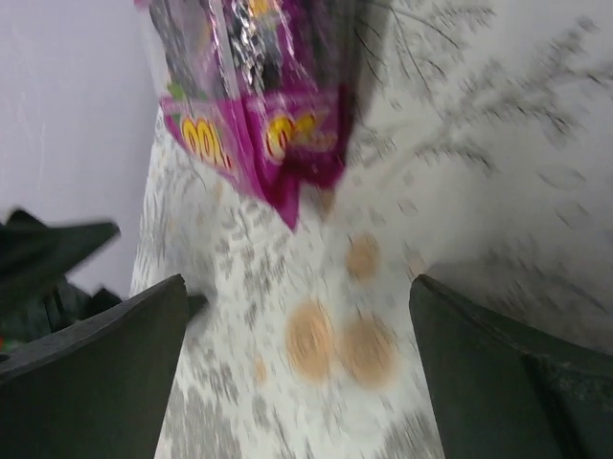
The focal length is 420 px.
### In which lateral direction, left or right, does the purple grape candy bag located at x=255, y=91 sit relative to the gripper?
Left

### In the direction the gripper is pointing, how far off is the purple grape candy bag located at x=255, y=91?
0.061 m

